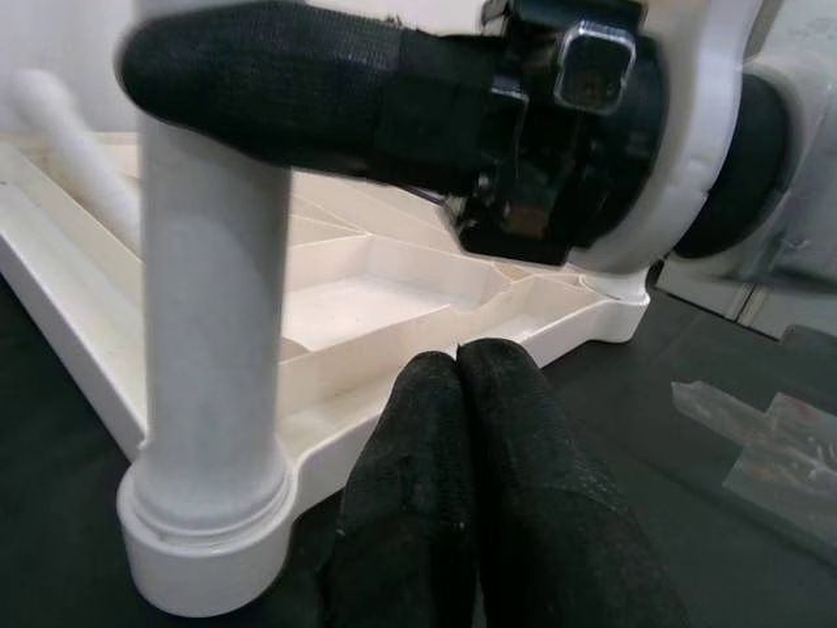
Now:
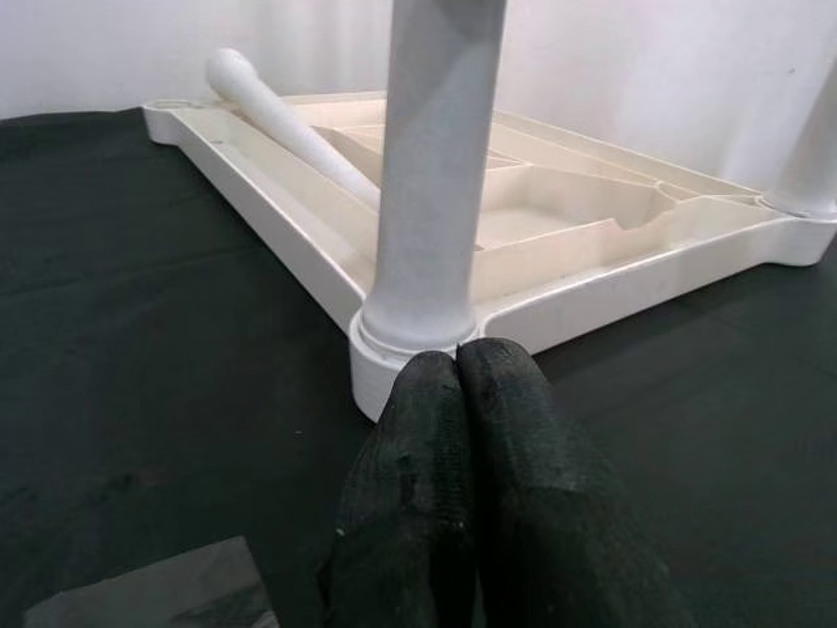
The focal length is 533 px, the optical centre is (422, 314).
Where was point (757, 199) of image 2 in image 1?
[580, 278]
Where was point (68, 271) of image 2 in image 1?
out of view
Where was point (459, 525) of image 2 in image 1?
on the gripper
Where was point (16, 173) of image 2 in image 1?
out of view
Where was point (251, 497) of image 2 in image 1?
out of view
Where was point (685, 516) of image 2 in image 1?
out of view
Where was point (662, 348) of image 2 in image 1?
hidden
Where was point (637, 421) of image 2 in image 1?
hidden
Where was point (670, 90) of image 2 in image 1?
hidden
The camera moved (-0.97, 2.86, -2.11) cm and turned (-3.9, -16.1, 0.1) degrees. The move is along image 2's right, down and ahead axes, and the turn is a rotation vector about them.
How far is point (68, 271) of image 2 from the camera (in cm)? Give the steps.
Match in image 1: out of view, so can't triangulate
Depth by eye ≈ 31.0 cm
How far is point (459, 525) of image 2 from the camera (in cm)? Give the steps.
Match in image 1: it moves with the camera, so can't triangulate
Depth by eye ≈ 5.9 cm
